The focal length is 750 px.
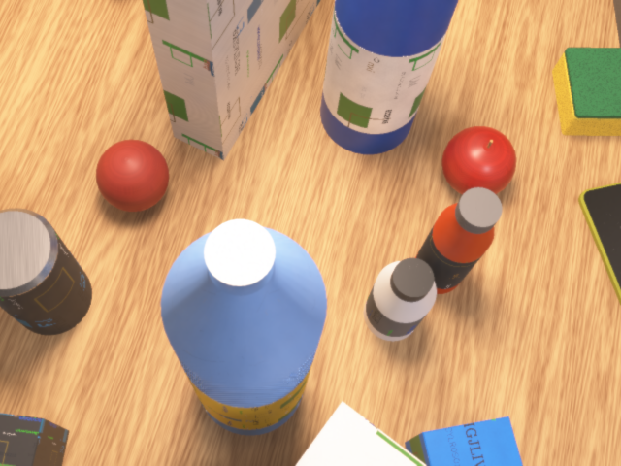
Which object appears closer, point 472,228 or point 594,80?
point 472,228

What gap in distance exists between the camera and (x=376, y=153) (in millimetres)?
691

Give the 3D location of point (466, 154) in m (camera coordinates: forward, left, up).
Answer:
(0.636, -0.131, 0.066)

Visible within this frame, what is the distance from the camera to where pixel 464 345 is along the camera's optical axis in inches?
24.85

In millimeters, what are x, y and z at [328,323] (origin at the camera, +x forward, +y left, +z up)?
(631, -15, -77)

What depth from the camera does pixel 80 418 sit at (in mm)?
590

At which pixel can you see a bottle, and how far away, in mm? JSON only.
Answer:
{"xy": [245, 323], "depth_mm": 347}

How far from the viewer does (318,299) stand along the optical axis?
0.386 m

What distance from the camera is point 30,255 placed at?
0.510 metres

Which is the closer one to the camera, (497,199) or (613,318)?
(497,199)

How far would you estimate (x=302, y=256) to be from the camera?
39.1cm

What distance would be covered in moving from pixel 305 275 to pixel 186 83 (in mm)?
264

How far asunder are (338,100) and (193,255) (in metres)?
0.297

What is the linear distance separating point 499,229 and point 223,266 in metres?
0.410

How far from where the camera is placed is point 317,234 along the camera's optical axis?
660mm

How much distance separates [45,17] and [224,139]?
0.786 ft

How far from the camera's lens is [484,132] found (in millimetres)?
642
